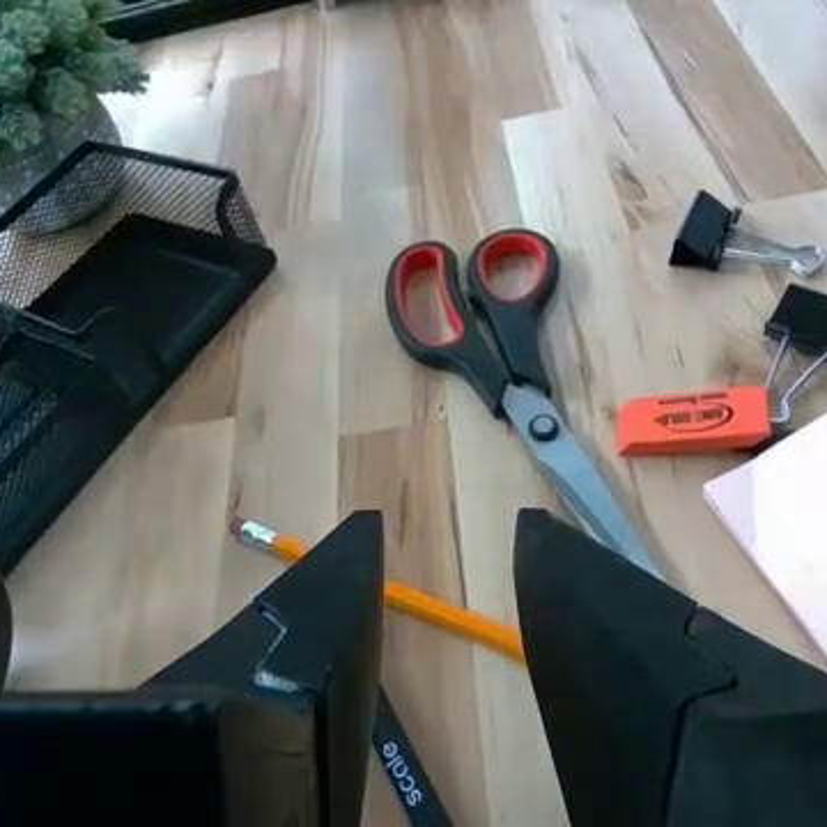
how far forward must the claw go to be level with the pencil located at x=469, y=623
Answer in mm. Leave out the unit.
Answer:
101
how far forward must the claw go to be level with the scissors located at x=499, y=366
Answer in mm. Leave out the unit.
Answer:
177
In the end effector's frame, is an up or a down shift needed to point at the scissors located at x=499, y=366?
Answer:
down
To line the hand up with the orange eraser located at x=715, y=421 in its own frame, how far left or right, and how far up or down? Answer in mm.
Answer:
right: 96; down: 29
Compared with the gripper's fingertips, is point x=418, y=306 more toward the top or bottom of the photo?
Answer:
top
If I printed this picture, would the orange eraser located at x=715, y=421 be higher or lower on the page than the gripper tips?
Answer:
higher
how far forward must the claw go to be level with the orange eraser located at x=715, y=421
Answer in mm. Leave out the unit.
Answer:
136
